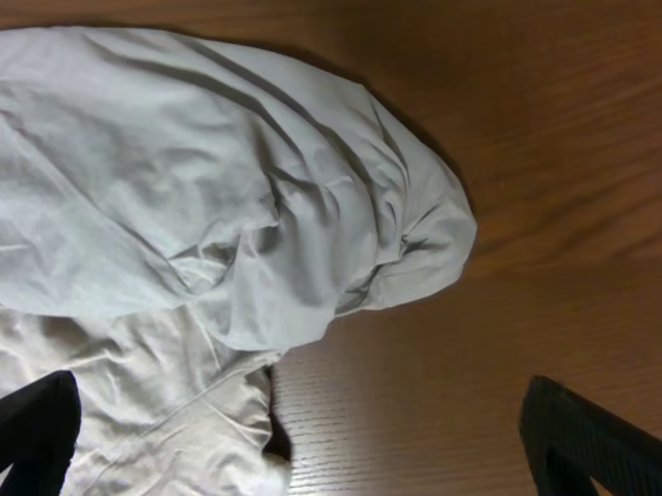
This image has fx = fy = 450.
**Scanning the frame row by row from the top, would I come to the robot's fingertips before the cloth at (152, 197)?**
No.

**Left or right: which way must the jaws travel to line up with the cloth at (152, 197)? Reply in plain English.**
For the cloth at (152, 197), it's left.

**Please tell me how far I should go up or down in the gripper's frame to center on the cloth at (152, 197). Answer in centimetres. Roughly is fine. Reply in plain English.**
It's 3 centimeters down in the gripper's frame.

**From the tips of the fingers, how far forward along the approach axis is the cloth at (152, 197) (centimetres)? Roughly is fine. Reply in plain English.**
The cloth at (152, 197): 22 centimeters.

